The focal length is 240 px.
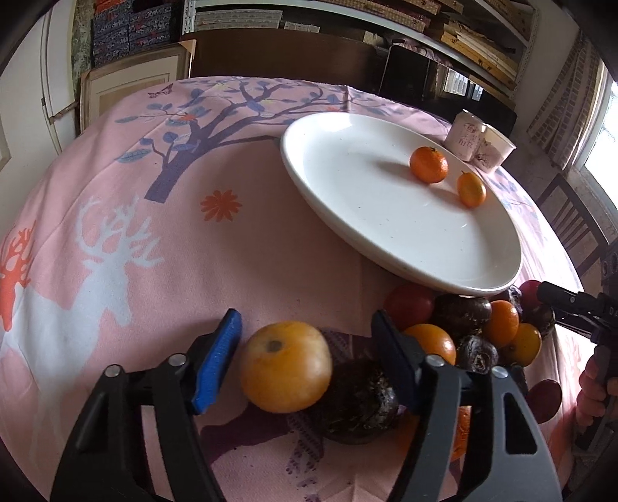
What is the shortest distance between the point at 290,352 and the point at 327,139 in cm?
22.1

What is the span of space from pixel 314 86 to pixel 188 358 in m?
0.513

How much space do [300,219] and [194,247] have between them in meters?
0.078

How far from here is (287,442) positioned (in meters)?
0.088

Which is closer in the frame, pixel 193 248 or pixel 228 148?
pixel 193 248

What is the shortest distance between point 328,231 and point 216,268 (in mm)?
83

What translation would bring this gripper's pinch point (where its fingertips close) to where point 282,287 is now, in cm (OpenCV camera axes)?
(-1.4, -1.5, 0.9)

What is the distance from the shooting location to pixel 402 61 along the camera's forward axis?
0.735 metres

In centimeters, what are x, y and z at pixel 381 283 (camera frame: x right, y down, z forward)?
(5.1, 2.0, 15.3)

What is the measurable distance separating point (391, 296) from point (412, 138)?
0.249 metres

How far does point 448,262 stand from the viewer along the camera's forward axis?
0.543 ft

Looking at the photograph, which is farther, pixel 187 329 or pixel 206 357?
pixel 187 329

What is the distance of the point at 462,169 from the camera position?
251 millimetres

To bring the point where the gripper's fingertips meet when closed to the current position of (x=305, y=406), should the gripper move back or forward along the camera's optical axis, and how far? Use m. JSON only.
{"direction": "back", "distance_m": 0.048}

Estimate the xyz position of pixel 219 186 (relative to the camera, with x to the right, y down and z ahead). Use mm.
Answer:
(-71, -56, 182)

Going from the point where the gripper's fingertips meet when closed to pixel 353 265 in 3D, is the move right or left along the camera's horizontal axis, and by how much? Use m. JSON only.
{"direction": "right", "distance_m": 0.032}

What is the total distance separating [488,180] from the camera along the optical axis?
1.057 feet

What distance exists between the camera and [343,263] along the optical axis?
0.517 ft

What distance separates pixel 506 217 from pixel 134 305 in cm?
34.5

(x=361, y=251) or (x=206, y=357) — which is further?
(x=361, y=251)

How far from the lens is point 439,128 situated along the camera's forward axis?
1.412 ft

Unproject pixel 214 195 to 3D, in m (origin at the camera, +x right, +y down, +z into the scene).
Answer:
(-0.072, -0.047, 0.175)

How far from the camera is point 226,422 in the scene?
3.51 inches

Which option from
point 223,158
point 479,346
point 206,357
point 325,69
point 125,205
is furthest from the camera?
point 325,69

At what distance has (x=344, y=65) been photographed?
0.817 meters

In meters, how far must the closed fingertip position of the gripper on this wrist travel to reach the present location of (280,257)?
0.042

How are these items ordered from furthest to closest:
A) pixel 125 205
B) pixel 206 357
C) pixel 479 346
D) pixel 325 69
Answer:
pixel 325 69
pixel 125 205
pixel 479 346
pixel 206 357
